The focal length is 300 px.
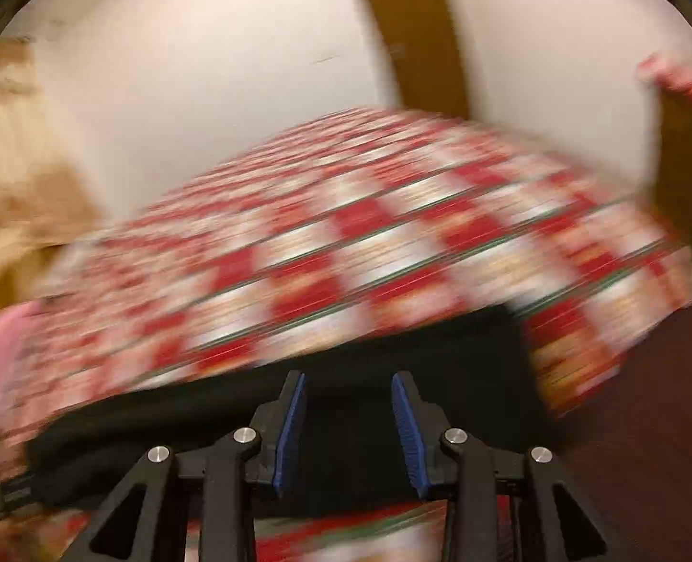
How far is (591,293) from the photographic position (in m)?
0.210

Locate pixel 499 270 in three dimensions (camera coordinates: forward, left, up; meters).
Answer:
(0.263, -0.151, 0.013)

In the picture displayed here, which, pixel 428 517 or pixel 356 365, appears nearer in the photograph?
pixel 428 517

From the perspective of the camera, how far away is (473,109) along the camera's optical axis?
2305mm

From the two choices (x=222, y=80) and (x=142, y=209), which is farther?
(x=222, y=80)

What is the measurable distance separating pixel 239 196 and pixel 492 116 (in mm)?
2627

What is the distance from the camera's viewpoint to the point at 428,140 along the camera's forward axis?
0.607 meters

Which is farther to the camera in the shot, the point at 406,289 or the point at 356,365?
the point at 406,289

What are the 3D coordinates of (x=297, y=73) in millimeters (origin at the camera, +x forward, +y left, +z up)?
(1887, 379, 1659)

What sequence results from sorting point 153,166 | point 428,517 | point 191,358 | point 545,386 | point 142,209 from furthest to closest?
point 153,166
point 142,209
point 191,358
point 545,386
point 428,517

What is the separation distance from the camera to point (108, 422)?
22.6cm

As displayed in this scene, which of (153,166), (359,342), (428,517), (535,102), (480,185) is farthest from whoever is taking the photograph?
(153,166)

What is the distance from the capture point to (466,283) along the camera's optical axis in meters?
0.265

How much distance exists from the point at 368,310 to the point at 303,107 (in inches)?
90.96

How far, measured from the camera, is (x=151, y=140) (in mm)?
1775

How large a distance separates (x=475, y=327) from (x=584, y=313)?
4.56 inches

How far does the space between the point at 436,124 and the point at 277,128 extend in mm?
1736

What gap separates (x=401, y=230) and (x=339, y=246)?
78 mm

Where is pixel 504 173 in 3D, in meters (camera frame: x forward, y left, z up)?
(0.410, -0.259, 0.182)

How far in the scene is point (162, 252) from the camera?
1.993ft

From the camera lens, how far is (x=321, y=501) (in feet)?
0.520

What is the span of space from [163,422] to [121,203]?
257.0 centimetres

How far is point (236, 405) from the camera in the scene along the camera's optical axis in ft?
0.702
